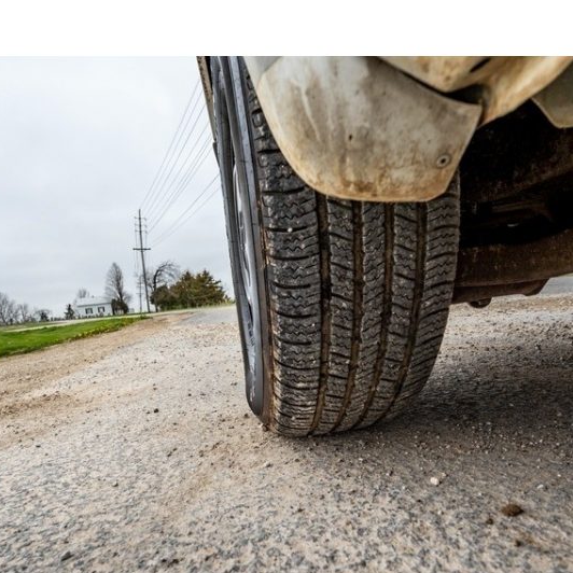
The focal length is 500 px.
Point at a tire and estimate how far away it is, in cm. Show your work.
Pixel: (327, 280)
Endpoints: (218, 57), (389, 416)
Span in the image = √((389 − 218)² + (416 − 57)²) = 398 px
Physical span ≈ 58.0 cm
Depth = focal length × physical span ÷ span in the image = 500 × 58.0 ÷ 398 = 72.9 cm
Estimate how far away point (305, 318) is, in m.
0.729
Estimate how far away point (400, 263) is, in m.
0.710
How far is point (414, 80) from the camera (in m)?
0.481
